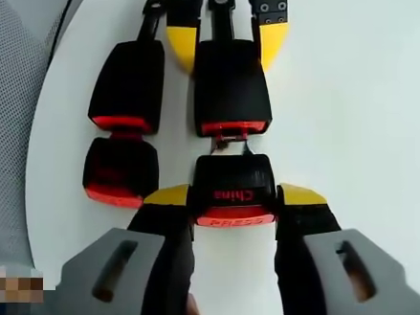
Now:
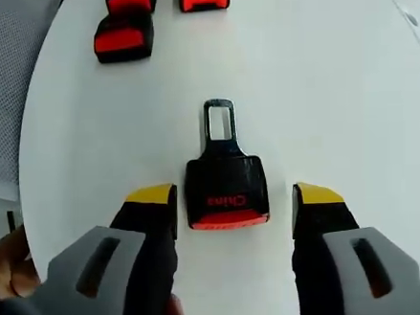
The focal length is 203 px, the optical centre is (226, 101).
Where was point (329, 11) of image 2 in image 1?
[384, 112]
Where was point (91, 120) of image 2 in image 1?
hidden
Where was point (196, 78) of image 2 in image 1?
[211, 235]
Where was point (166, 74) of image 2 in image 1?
hidden
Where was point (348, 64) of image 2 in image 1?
[388, 194]
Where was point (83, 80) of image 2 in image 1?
[78, 203]
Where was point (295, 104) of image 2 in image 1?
hidden
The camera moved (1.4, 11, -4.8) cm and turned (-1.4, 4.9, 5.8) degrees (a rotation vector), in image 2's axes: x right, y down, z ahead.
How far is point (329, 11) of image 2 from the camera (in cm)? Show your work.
Match in image 1: (384, 112)
Lens distortion: too large to triangulate
Estimated depth ~ 22.5 cm
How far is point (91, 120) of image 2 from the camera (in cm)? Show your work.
Match in image 1: hidden, so can't triangulate
Estimated depth ~ 14.2 cm
